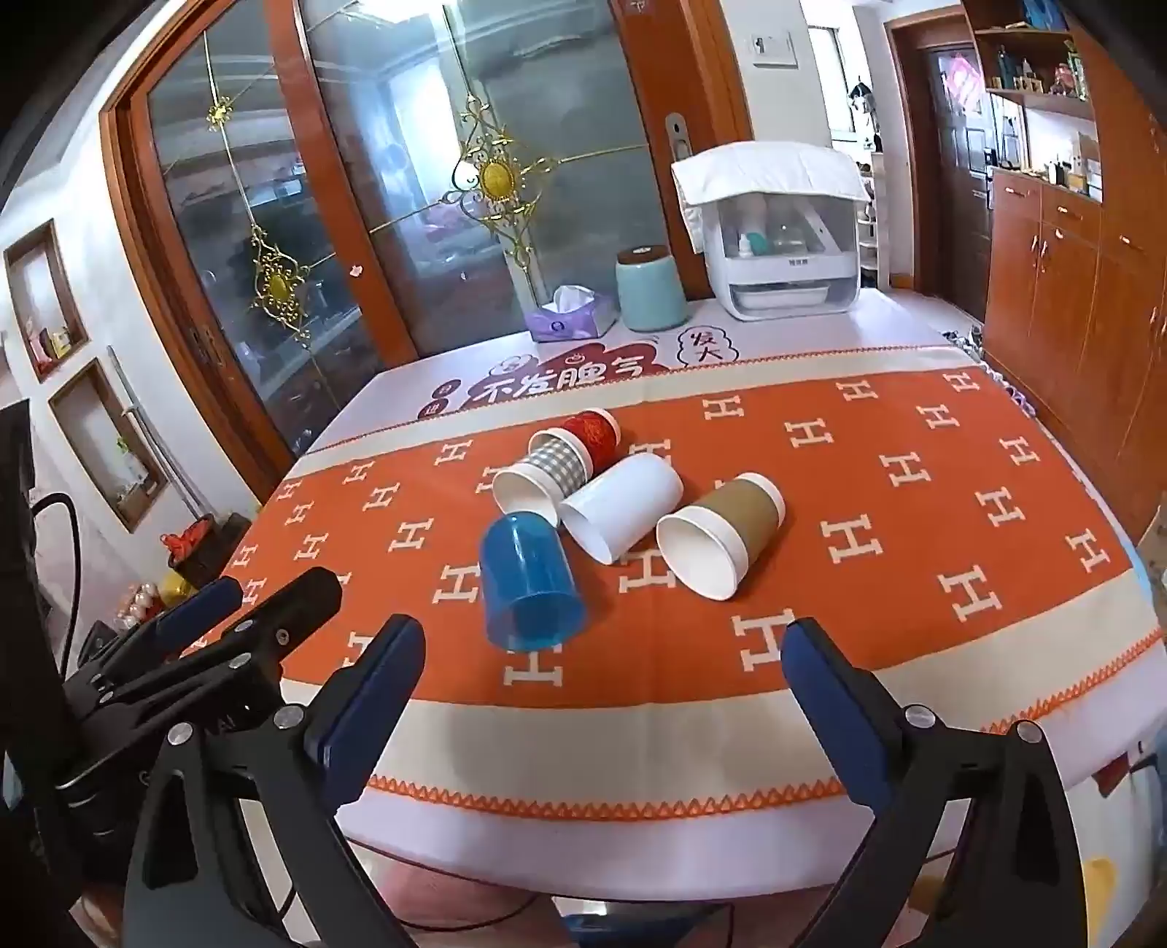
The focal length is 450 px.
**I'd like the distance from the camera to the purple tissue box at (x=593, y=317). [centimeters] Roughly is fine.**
72cm or so.

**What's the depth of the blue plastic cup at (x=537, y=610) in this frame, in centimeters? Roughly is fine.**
The depth is 30cm.

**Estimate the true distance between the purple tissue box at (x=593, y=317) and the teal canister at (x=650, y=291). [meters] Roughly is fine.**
Straight line: 0.11m.

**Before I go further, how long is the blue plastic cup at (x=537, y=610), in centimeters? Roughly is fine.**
Best guess, 11cm.

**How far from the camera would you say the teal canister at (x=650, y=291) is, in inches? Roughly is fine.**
26in.

